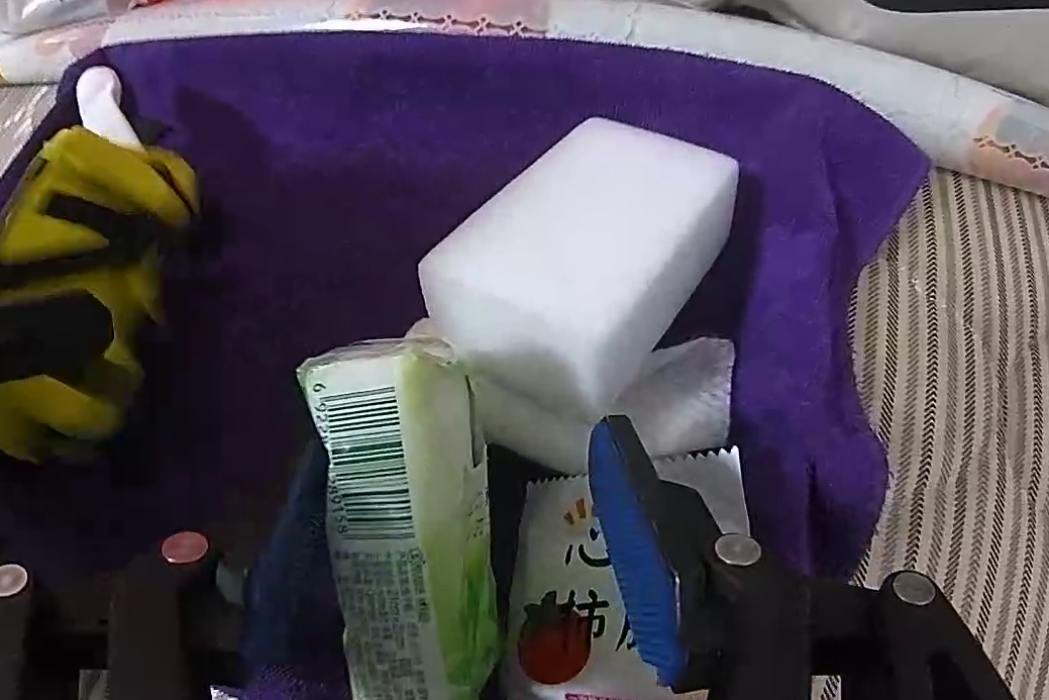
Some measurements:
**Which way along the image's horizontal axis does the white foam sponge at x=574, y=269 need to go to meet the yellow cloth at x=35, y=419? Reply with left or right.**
Left

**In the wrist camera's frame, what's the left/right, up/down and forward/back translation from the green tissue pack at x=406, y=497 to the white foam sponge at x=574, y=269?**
3.4 cm right, 3.9 cm up, 3.5 cm forward

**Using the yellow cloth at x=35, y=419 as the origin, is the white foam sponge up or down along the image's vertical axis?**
Up

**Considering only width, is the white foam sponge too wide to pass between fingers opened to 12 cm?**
No

